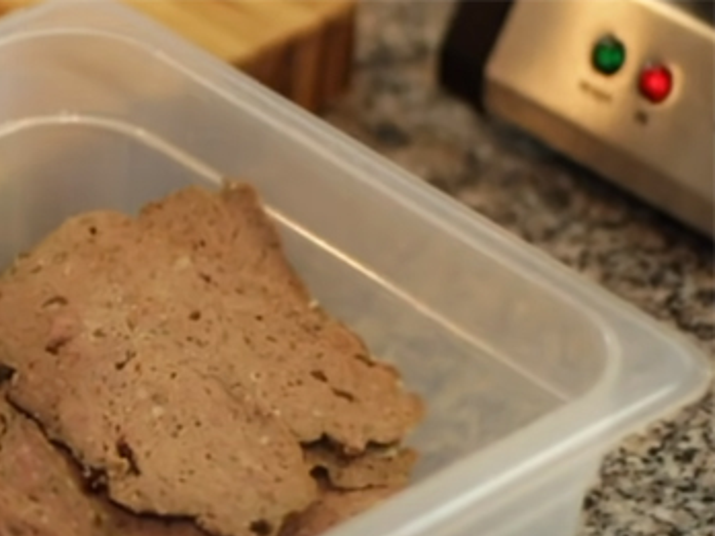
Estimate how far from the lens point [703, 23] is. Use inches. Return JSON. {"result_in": 37.6}
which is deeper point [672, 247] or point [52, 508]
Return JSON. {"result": "point [672, 247]"}
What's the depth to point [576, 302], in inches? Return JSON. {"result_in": 33.8}
